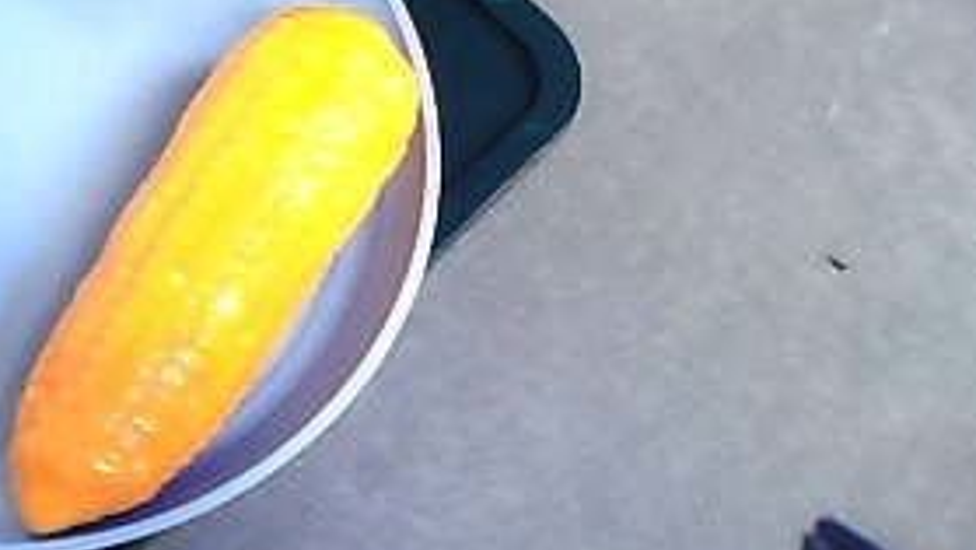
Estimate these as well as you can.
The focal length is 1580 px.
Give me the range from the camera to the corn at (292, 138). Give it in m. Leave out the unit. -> 0.349
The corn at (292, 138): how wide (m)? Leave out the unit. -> 0.044
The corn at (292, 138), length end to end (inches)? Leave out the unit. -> 5.3
